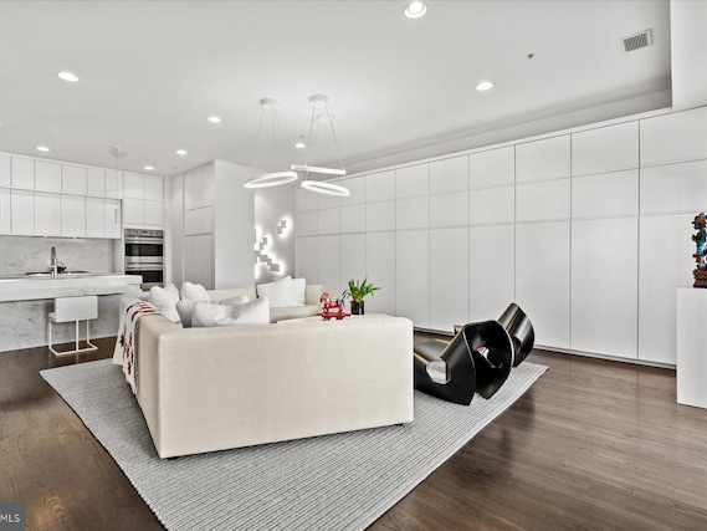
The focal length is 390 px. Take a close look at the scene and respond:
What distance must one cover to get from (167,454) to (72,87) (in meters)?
3.57

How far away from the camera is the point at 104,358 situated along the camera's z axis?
166 inches

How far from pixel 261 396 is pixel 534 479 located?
1501 millimetres

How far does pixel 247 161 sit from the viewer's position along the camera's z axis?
6.50 m

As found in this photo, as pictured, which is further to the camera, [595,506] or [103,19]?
[103,19]

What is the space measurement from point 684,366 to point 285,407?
3078mm

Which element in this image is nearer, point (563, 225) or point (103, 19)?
point (103, 19)

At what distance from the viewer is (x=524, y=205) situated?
4.89 meters

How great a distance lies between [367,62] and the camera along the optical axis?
3282 mm

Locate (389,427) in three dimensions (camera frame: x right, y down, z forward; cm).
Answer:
(23, 107, 257)

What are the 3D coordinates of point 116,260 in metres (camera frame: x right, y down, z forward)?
(-4.54, -0.10, 7.20)

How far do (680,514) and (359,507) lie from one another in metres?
1.41

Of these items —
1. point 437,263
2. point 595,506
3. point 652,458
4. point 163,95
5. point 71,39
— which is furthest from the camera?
point 437,263

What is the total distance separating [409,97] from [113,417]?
3877mm

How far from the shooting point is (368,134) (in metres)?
5.32

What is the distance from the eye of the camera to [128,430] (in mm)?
2456

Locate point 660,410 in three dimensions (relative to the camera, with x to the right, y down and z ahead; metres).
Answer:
(2.26, 1.07, 2.96)

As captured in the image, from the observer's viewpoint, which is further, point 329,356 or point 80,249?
point 80,249

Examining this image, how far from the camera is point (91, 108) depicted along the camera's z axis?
4138 mm

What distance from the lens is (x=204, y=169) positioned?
6.66 meters

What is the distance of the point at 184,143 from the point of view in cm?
548

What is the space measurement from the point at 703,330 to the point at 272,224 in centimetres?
622

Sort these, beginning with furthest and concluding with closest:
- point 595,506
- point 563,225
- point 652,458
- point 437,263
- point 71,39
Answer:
point 437,263
point 563,225
point 71,39
point 652,458
point 595,506
